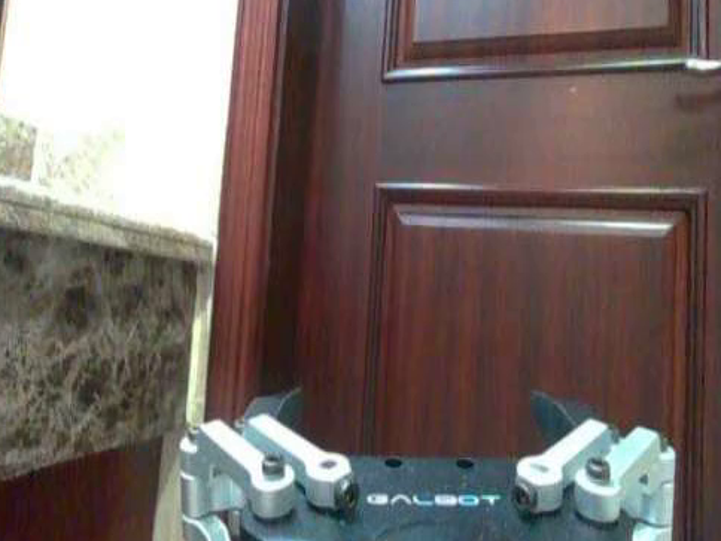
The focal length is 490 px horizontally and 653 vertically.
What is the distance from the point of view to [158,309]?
0.647m

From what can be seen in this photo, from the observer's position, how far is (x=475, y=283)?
2.249ft

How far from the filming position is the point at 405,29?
29.45 inches

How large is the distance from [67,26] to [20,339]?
560 mm

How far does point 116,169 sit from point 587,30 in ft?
2.376

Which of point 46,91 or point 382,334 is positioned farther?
point 46,91

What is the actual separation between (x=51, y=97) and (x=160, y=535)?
1.897ft

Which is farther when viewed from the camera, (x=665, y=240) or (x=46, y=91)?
(x=46, y=91)

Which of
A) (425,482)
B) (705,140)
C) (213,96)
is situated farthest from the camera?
(213,96)

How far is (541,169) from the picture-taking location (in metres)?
0.663

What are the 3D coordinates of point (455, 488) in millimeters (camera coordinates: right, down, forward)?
(26, 43, 129)

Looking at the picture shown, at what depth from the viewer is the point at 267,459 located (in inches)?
5.54

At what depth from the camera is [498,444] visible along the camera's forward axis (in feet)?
2.173

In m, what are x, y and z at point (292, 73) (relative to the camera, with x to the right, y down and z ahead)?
(-0.099, -0.221, 0.727)

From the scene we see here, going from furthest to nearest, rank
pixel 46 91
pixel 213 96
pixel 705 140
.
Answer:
pixel 46 91 → pixel 213 96 → pixel 705 140

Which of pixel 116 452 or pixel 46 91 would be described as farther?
pixel 46 91

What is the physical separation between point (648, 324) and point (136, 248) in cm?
63.4

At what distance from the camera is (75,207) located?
0.493 metres

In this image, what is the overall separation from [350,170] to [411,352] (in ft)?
0.761

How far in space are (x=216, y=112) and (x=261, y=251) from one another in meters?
0.183

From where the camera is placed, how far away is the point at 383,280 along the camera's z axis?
28.85 inches

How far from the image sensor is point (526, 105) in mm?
676

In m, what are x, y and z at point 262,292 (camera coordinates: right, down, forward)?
(-0.134, 0.023, 0.691)
